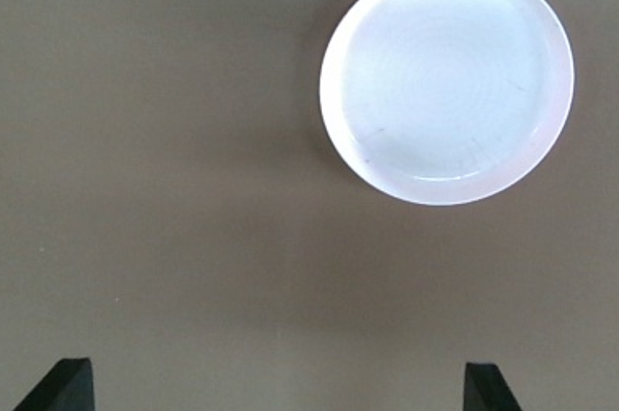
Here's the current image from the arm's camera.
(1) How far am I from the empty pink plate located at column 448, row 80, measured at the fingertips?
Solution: Distance from the claw tips to the empty pink plate is estimated at 0.341 m.
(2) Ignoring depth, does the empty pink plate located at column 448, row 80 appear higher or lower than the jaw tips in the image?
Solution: The empty pink plate located at column 448, row 80 is higher in the image.
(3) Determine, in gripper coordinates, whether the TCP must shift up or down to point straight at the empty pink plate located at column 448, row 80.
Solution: In the gripper's frame, the vertical direction toward the empty pink plate located at column 448, row 80 is up.
